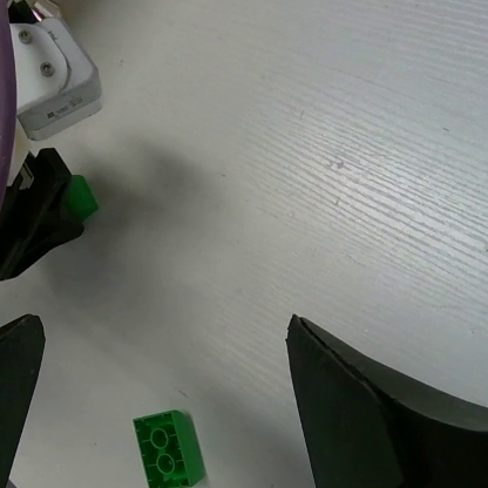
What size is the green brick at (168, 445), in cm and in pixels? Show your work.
Actual span ≈ 4.7 cm
Edge pixels: (161, 412), (178, 487)
Span in the image = √((178 - 161)² + (487 - 412)²) = 77 px
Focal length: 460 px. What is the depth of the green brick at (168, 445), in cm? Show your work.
Distance from the camera = focal length · actual span / span in the image = 460 · 4.7 / 77 = 28.1 cm
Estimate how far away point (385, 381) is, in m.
0.092
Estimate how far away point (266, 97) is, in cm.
29.6
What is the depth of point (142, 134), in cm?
33.8
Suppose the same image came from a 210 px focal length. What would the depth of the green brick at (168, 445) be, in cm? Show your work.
Distance from the camera = focal length · actual span / span in the image = 210 · 4.7 / 77 = 12.8 cm
